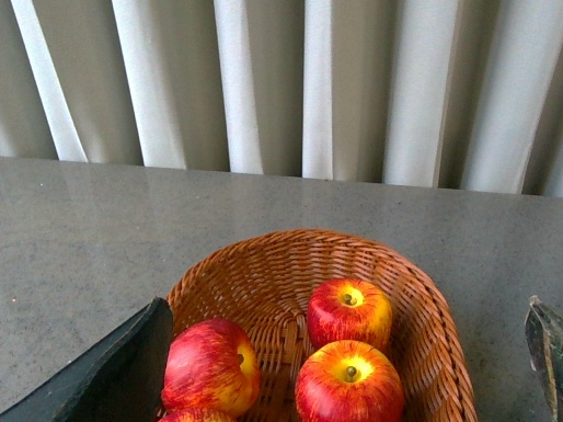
Q1. Need the left-right offset of the apple basket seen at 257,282 wrt the fingertips. Answer in a sentence.
A1. The lateral move that lines the hand up with the apple basket is 5.5 cm left.

Q2. Need the left-right offset of the red apple seen at 347,308 wrt the fingertips. Answer in a sentence.
A2. The lateral move that lines the hand up with the red apple seen at 347,308 is 2.4 cm right.

Q3. fingertips to the red apple seen at 347,308, forward component along the tool axis only? Answer in a sentence.
A3. Counting only the direction the gripper points, the red apple seen at 347,308 is ahead of the jaw tips by 17.8 cm.

Q4. Approach-axis distance from fingertips to the apple basket, please. Answer in a sentence.
A4. Only counting the approach direction, the apple basket is forward of the fingertip plane by 26.9 cm.

